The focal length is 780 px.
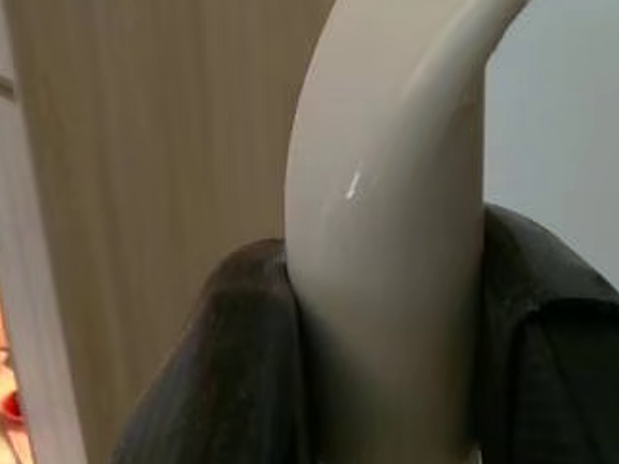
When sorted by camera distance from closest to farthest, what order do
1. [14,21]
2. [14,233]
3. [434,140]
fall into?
[434,140] < [14,21] < [14,233]

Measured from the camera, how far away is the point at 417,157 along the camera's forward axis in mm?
68

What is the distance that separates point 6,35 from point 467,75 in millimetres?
716

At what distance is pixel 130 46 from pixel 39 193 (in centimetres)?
17.2

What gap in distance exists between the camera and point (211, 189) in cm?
84.0

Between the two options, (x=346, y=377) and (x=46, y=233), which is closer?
(x=346, y=377)

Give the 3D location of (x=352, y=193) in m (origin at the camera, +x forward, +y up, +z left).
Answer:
(0.071, 0.004, -0.004)

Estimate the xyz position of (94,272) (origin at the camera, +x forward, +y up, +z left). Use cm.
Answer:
(79.2, -4.2, 22.5)

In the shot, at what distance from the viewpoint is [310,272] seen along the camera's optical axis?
0.247ft

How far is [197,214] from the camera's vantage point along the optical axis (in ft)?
2.752

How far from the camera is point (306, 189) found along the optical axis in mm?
76

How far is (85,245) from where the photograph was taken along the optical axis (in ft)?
2.550

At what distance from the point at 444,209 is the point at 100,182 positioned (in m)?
0.734

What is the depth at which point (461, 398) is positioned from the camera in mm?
83

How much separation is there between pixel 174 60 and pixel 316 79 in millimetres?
739

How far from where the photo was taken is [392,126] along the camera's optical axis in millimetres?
68

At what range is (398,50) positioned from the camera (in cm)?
6.8

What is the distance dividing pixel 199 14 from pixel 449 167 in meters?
0.763

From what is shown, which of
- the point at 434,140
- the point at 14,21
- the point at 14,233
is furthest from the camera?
the point at 14,233

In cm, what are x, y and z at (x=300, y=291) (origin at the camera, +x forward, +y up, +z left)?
(7.7, -0.6, 0.1)

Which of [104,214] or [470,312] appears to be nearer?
[470,312]

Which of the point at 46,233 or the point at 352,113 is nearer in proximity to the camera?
the point at 352,113

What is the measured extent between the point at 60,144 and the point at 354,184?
716 mm
